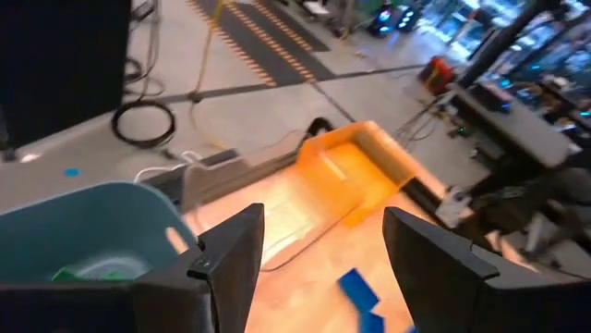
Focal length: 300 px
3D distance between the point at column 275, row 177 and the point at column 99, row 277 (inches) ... 12.7
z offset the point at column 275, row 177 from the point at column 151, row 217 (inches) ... 10.0
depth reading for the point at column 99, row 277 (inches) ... 13.3
